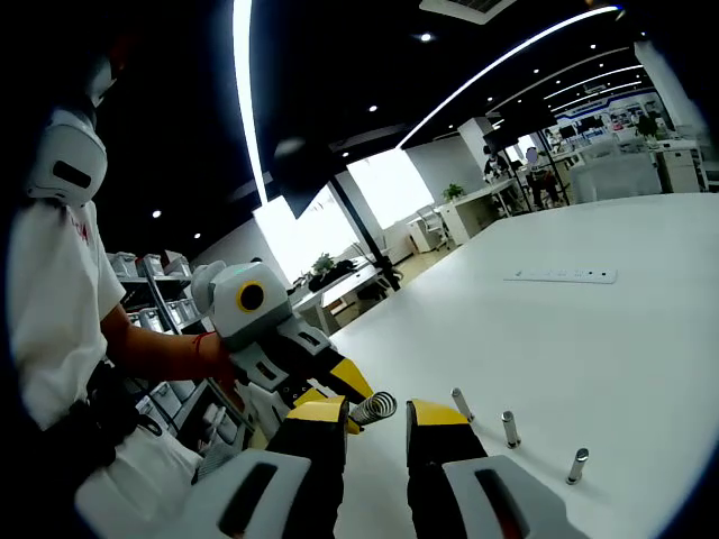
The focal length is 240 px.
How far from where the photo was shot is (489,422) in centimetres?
23.0

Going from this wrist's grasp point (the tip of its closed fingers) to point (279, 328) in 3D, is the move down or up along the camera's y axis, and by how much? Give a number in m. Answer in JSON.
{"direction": "up", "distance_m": 0.023}

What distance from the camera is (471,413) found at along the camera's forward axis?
0.822 ft

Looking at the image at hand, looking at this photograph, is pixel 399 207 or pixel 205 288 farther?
pixel 399 207

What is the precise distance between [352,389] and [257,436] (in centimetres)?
219.6

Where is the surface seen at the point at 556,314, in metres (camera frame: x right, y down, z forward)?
(0.319, 0.048, 0.314)

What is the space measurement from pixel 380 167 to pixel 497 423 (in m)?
5.595

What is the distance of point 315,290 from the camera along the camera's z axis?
2.413 metres

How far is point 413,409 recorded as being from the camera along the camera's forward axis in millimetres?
94

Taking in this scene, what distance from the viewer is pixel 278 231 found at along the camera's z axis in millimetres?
4383

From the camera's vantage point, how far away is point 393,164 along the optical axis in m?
5.083

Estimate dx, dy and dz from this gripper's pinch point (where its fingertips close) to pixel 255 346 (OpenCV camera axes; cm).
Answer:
(-10.6, -0.9, 6.6)

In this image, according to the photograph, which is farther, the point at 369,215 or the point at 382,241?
the point at 369,215

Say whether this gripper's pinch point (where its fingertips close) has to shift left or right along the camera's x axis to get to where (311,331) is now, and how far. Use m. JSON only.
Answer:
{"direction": "left", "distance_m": 0.057}

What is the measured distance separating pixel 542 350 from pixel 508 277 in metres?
0.299

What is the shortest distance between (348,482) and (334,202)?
4890 mm

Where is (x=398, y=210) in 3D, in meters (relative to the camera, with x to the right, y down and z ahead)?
(0.640, -1.729, 5.166)

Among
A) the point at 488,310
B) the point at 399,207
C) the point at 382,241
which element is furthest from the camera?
the point at 399,207

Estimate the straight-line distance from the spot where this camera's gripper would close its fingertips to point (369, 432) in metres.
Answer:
0.253

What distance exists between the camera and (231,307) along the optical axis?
172 mm

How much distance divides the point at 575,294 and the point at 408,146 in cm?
599.8

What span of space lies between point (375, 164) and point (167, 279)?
4720 mm

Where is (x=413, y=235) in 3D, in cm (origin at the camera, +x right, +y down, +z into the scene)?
(94.4, -111.0, 496.2)

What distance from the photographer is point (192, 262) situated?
13.031 ft

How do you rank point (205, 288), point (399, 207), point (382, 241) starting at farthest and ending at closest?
point (399, 207)
point (382, 241)
point (205, 288)

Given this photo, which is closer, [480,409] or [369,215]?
[480,409]

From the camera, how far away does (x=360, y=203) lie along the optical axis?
4916 millimetres
